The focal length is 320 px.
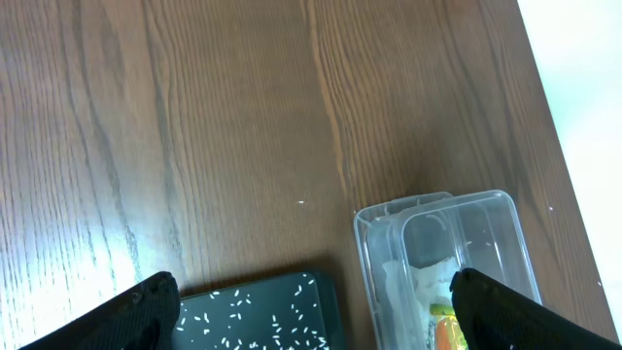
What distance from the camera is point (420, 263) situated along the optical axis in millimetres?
382

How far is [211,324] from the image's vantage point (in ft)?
1.055

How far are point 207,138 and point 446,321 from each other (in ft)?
1.110

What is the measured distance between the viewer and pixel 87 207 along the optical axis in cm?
32.2

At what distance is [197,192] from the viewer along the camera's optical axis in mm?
348

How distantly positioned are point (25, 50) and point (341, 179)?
37.0 centimetres

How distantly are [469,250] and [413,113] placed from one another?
0.634ft

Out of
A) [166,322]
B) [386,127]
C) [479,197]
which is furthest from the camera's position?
[386,127]

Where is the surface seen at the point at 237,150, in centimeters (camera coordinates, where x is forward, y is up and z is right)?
(36.5, 3.0, -8.8)

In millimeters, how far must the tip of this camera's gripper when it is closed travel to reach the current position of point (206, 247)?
275

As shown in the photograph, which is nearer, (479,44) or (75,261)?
(75,261)

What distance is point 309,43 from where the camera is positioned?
1.334ft

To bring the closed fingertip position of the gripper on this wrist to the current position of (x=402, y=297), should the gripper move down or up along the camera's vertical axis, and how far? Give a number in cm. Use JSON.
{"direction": "down", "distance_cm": 9.8}

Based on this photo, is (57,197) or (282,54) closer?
(57,197)

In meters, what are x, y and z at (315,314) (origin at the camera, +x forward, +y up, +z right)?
(0.350, -0.154, 0.002)

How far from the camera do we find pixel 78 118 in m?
0.332

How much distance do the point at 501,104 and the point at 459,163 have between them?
0.122 meters

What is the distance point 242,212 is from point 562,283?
45.0 centimetres

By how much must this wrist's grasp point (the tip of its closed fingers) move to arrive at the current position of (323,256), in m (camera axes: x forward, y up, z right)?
(0.272, -0.060, 0.012)

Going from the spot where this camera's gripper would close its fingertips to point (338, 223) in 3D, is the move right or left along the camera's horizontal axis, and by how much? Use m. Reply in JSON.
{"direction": "right", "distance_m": 0.031}

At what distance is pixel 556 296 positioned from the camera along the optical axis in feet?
1.419

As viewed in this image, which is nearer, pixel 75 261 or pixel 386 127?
pixel 75 261

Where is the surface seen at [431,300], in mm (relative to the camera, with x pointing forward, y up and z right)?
(358, -142, 135)

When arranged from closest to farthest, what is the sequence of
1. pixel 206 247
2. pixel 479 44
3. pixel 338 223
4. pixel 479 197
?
pixel 479 197
pixel 206 247
pixel 338 223
pixel 479 44

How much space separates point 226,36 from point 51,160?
0.233 metres

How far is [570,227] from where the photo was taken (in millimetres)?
454

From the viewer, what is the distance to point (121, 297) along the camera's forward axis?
7.3cm
